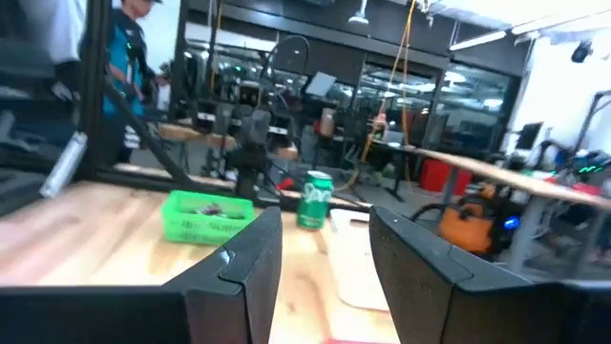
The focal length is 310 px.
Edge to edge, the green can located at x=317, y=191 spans 59mm.
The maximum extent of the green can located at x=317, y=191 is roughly 126mm.
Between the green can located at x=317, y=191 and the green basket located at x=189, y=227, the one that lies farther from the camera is the green can.
